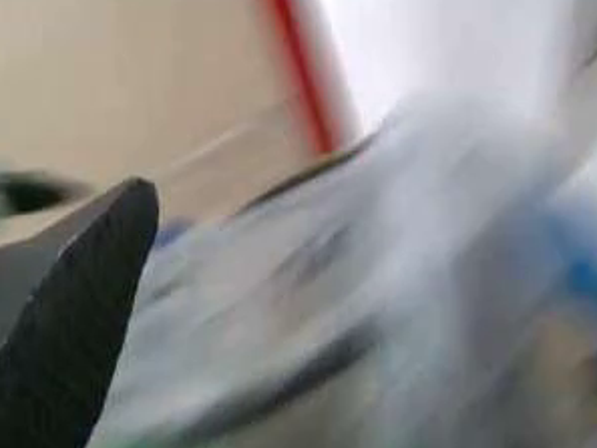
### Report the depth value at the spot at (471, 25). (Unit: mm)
around 719 mm

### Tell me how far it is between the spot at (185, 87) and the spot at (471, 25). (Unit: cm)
around 171.2 cm

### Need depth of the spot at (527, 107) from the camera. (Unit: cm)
around 68.5 cm

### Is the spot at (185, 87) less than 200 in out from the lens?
yes

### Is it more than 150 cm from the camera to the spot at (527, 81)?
no

